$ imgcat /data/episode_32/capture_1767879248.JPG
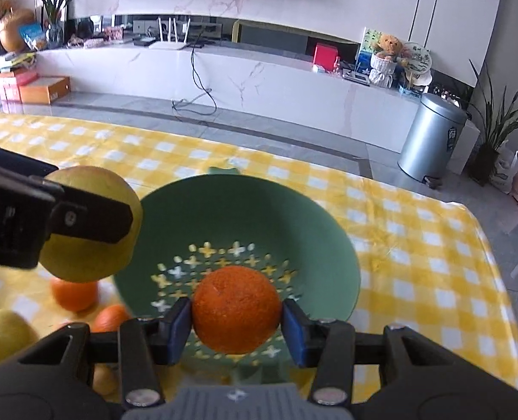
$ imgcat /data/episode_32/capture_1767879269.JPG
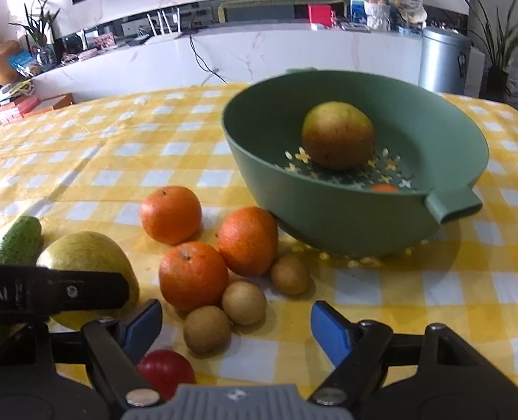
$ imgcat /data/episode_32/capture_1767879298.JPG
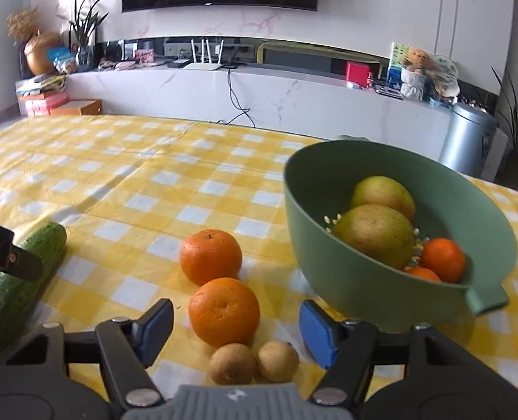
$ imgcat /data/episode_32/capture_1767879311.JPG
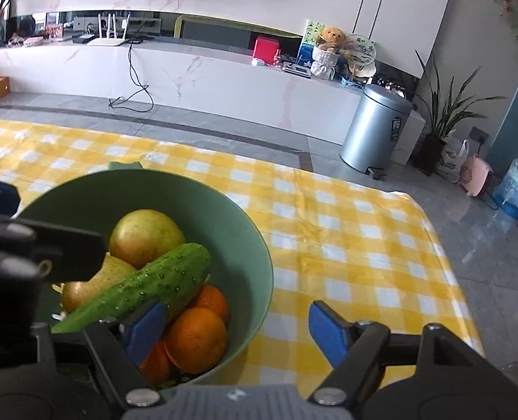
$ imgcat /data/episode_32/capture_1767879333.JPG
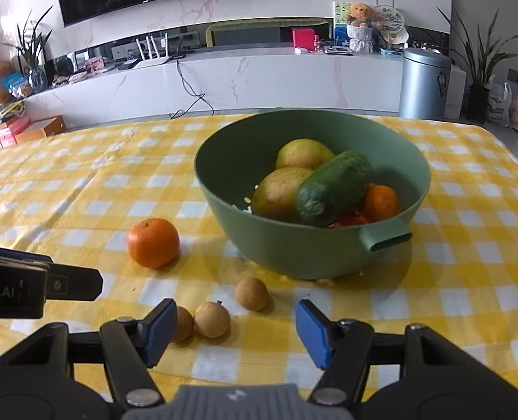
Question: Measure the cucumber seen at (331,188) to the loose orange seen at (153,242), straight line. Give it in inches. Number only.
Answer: 6.2

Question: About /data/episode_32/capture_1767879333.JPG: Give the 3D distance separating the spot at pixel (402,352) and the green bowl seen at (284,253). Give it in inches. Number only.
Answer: 5.3

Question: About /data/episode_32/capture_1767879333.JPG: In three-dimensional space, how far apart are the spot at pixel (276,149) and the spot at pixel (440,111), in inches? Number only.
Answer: 55.8

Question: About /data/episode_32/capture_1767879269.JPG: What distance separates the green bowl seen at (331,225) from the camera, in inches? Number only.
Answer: 6.9

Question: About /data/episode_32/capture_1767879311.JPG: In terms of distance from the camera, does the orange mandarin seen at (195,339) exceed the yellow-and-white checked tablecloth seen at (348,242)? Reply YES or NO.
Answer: NO.

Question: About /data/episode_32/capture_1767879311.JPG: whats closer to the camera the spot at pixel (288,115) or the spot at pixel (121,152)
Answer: spot at pixel (121,152)

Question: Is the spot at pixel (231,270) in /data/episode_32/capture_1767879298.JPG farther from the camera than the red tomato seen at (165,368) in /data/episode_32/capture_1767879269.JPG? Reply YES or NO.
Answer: YES.

